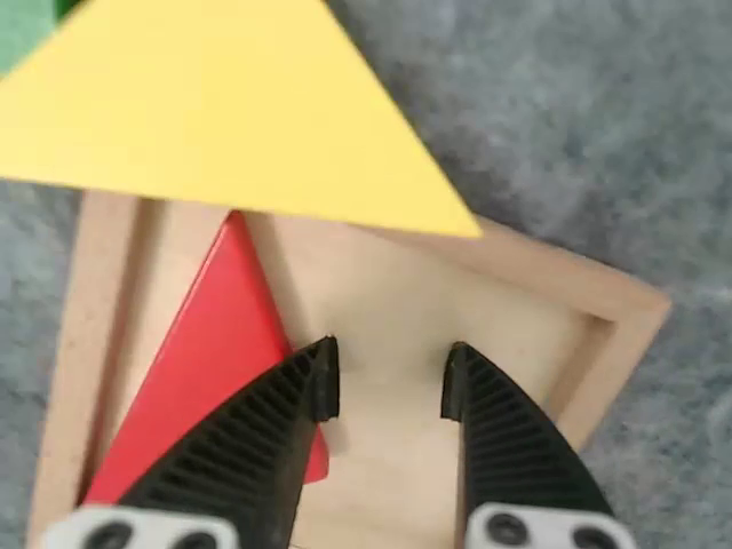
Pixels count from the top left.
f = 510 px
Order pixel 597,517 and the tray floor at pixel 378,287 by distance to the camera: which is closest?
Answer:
Pixel 597,517.
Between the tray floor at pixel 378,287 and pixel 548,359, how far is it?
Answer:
1.8 in.
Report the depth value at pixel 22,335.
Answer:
4.8 in.
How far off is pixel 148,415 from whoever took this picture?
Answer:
5.0 in.
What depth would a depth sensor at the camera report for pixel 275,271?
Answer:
4.6 in.
